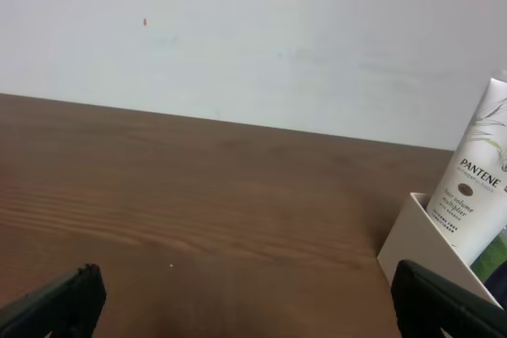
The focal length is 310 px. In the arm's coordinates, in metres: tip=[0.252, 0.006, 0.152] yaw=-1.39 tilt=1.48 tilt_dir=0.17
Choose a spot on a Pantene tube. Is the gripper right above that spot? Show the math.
Pantene tube: at (489, 181)
Spot straight below the gripper: below the picture
Error right in the picture ≈ 0.187 m
Error up in the picture ≈ 0.120 m
Picture right, in the arm's axes = (cos(yaw), sin(yaw)) = (cos(-1.39), sin(-1.39)) = (0.180, -0.984)
Picture up, in the arm's axes = (-sin(yaw), cos(yaw)) = (0.984, 0.180)
Move = error right * picture right + error up * picture up = 0.187 * (0.180, -0.984) + 0.120 * (0.984, 0.180) = (0.152, -0.162) m
Goal = tip + move = (0.252, 0.006) + (0.152, -0.162) = (0.404, -0.156) m
Distance to move = sqrt(0.152^2 + (-0.162)^2) = 0.222 m
Lined up (within 0.02 m)? 0.222 >= 0.02, so no
